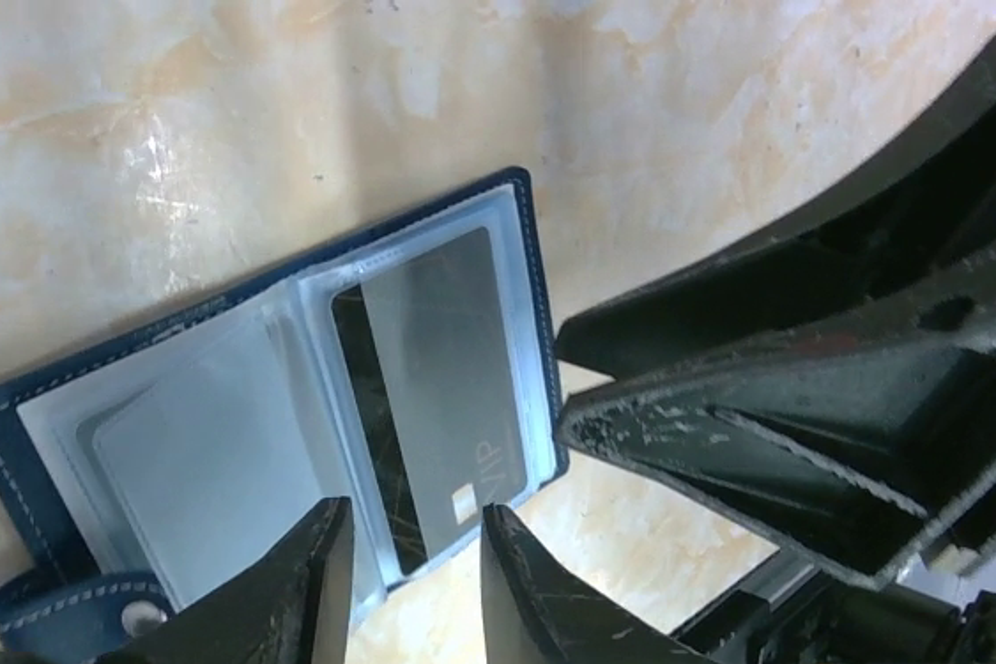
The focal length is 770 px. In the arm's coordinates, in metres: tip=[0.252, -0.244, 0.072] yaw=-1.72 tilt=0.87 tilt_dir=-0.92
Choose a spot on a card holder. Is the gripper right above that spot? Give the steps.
Card holder: pixel (352, 379)
Spot straight below the gripper: (282, 460)
Offset right in the image ≈ 0.021 m
Offset up in the image ≈ 0.018 m
Image right, in the arm's axes = (cos(yaw), sin(yaw)) = (cos(-1.72), sin(-1.72)) = (-0.149, -0.989)
Image up, in the arm's axes = (-sin(yaw), cos(yaw)) = (0.989, -0.149)
Move = offset right × image right + offset up × image up = 0.021 × (-0.149, -0.989) + 0.018 × (0.989, -0.149) = (0.015, -0.023) m
Target = tip + move = (0.252, -0.244) + (0.015, -0.023) = (0.267, -0.267) m
Distance to move = √(0.015² + (-0.023)²) = 0.027 m
Lined up (within 0.02 m)? 0.027 ≥ 0.02, so no
